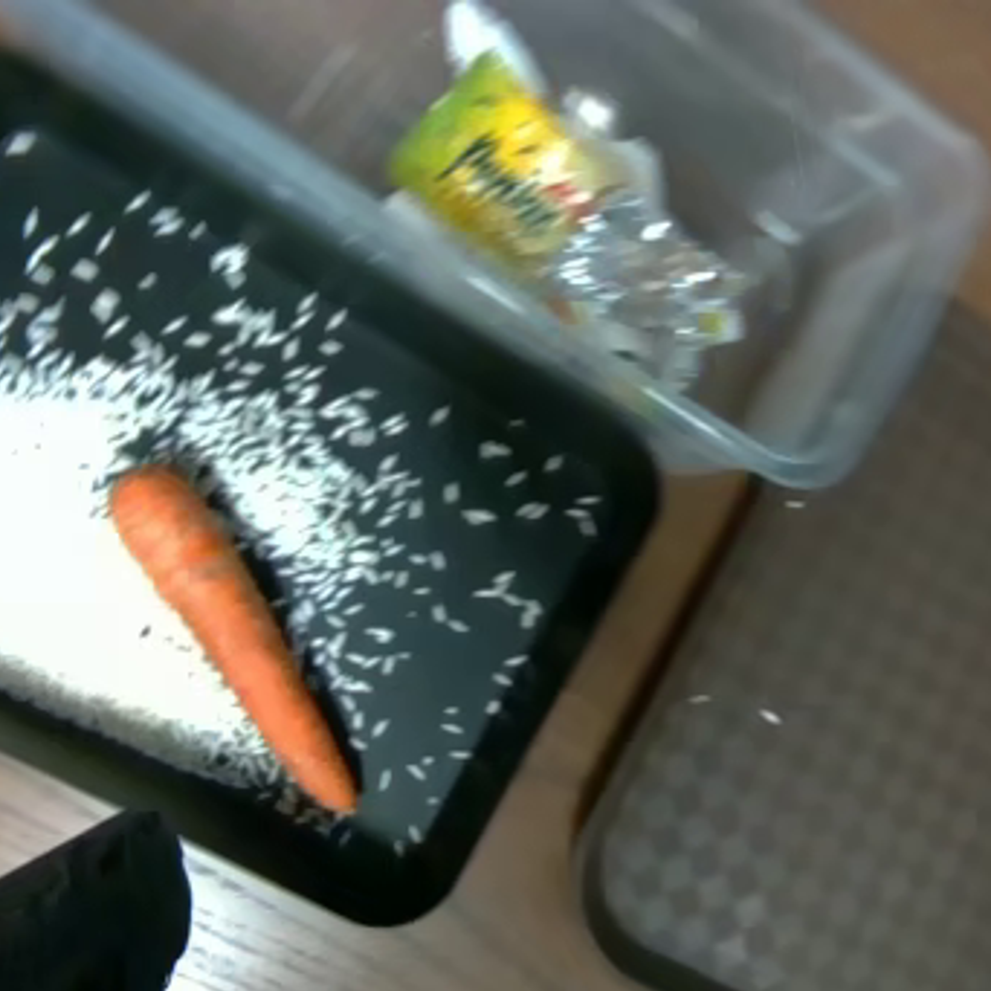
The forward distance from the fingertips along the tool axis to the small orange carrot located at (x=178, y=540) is 19.8 centimetres.
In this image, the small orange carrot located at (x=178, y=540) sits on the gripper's left.
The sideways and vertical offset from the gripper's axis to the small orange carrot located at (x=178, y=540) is 13.9 centimetres left and 6.5 centimetres down.
